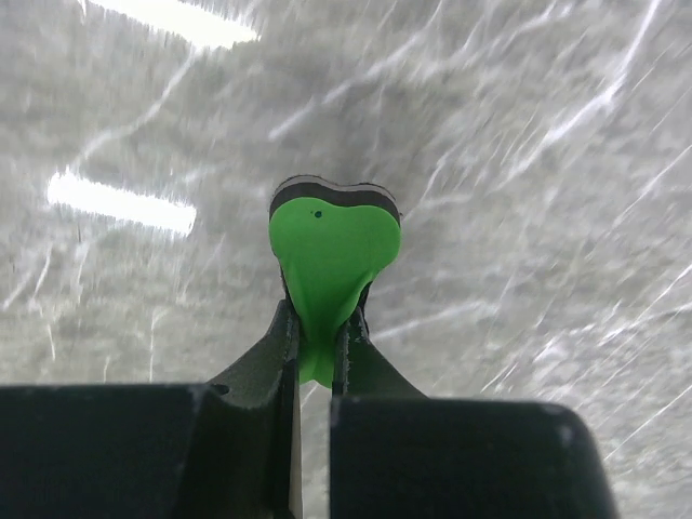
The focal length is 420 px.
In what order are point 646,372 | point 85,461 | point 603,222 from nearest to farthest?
point 85,461 → point 603,222 → point 646,372

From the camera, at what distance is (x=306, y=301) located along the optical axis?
0.414ft

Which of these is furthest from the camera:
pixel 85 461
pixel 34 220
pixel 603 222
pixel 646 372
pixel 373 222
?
pixel 646 372

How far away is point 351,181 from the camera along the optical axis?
0.684 ft

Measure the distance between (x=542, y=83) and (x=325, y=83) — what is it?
109 mm

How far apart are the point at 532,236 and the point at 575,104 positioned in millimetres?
73

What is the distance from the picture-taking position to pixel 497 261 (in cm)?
24.6

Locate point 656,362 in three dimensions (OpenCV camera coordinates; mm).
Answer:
(234, 75, 313)

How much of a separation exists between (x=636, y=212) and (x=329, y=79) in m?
0.200

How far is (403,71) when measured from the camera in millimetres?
193

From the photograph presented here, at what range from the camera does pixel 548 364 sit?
0.289 meters

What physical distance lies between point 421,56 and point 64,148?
0.528ft

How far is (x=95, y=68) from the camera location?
0.168 metres

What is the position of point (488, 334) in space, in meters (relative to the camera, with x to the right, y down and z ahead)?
(0.091, 0.046, 0.266)

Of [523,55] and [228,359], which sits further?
[228,359]

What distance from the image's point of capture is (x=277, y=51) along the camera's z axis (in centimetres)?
17.9

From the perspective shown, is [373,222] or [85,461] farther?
[373,222]

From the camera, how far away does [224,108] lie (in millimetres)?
184

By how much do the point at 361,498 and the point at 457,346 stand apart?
249 mm

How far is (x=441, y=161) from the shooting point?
0.702 ft

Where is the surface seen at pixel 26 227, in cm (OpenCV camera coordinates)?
(-14.2, -1.5, 18.7)

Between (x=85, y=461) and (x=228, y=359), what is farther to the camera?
(x=228, y=359)

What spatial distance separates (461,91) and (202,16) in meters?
0.119
